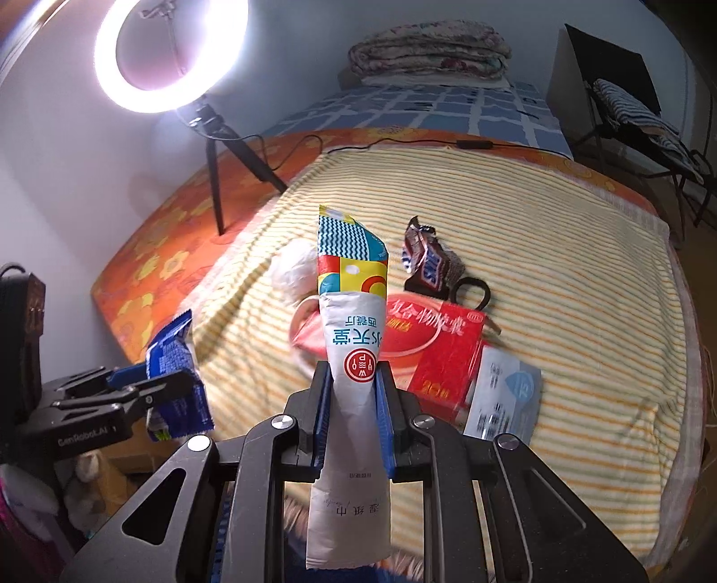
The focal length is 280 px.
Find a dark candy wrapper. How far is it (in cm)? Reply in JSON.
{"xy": [427, 265], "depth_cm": 22.5}
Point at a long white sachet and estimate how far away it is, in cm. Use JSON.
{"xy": [353, 358], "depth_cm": 11.4}
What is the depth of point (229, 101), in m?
0.69
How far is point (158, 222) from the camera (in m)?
0.54
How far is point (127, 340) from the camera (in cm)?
31.4
